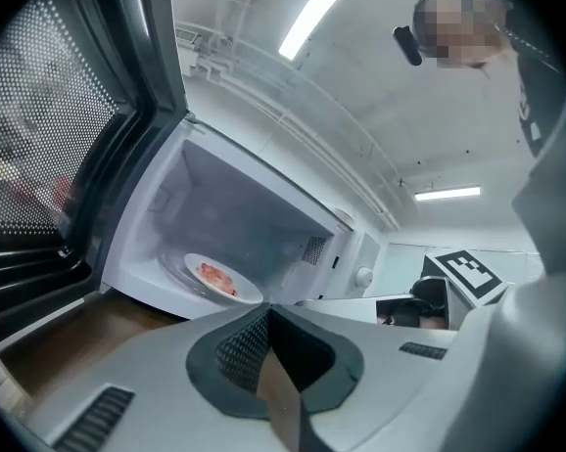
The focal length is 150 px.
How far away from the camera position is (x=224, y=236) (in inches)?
16.24

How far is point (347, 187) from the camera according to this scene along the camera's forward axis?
308.3cm

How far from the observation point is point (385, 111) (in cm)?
192.9

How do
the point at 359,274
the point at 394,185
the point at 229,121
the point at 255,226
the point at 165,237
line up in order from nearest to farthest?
the point at 359,274, the point at 165,237, the point at 255,226, the point at 229,121, the point at 394,185

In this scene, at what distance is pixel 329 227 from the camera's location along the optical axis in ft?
0.842

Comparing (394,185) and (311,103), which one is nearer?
(311,103)

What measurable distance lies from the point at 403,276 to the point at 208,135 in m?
4.179

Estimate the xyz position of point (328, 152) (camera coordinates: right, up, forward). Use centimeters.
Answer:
(76.1, 121.8, 226.2)

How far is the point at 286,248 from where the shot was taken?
363mm

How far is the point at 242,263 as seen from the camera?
17.13 inches

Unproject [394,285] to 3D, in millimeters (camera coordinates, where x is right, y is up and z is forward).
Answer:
(2643, -1386, 2945)

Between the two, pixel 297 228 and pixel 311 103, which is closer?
pixel 297 228

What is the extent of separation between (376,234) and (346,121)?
278.9 centimetres

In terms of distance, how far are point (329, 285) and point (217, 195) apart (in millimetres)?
357

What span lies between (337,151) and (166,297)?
9.901 feet

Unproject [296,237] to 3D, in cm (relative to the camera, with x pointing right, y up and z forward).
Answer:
(3.2, -2.7, 35.4)

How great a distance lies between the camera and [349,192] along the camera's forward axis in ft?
10.196

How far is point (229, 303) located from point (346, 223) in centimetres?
24.2

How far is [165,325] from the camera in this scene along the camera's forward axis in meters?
0.131

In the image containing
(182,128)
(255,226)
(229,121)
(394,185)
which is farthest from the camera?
(394,185)

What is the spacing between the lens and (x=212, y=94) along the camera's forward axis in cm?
183.6

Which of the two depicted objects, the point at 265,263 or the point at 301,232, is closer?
the point at 301,232

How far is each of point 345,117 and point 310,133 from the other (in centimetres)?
83.4
